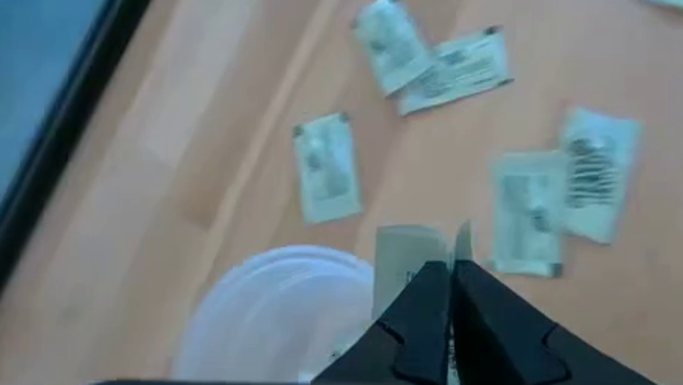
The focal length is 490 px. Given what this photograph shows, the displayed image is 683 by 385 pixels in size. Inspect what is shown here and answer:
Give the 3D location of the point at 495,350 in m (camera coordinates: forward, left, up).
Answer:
(0.068, -0.022, -0.023)

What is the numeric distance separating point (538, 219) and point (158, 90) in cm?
27.3

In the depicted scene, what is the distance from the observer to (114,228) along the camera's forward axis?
1.137ft

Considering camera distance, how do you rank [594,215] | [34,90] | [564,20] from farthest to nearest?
[34,90] > [564,20] > [594,215]

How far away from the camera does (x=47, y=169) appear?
0.38m

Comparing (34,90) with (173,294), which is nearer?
(173,294)

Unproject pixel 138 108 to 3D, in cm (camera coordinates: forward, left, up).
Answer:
(36.5, 14.4, 6.0)

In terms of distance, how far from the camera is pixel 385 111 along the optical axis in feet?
0.92

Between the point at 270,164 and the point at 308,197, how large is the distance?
0.118 ft

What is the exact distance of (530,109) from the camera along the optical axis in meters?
0.25

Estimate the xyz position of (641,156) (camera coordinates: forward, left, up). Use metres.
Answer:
(0.218, -0.141, 0.017)

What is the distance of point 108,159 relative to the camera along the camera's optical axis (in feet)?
1.20

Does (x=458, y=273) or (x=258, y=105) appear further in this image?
(x=258, y=105)

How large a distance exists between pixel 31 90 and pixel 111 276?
5.753 ft

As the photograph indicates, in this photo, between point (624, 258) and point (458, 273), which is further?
point (624, 258)

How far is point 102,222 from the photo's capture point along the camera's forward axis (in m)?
0.35

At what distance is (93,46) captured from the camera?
0.38 m

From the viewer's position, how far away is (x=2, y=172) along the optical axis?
1.73 m

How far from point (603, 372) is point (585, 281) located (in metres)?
0.18

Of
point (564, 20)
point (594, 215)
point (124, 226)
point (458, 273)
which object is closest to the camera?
point (458, 273)

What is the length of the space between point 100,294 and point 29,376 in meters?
0.08

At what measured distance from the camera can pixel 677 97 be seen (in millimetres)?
217

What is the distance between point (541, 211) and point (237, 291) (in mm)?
145
